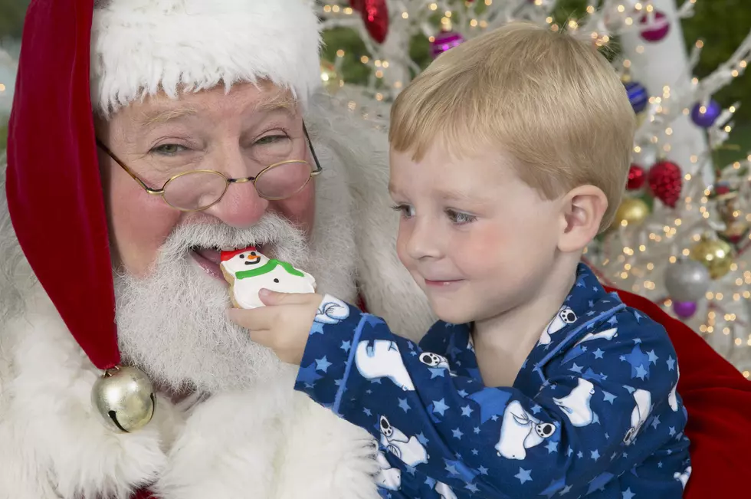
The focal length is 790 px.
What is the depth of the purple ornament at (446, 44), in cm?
254.1
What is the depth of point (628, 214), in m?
2.982
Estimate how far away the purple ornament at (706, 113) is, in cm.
303.1
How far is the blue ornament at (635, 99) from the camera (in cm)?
283.0
